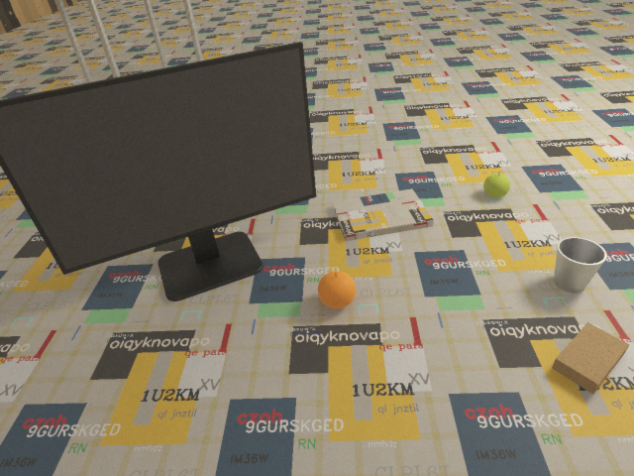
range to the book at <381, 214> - 109 cm
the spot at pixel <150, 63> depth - 244 cm
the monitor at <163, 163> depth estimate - 84 cm
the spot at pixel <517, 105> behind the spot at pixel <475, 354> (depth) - 84 cm
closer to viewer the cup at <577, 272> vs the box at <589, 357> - the box
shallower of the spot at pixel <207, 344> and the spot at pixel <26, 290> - the spot at pixel <207, 344>
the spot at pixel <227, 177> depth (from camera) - 91 cm
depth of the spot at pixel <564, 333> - 79 cm
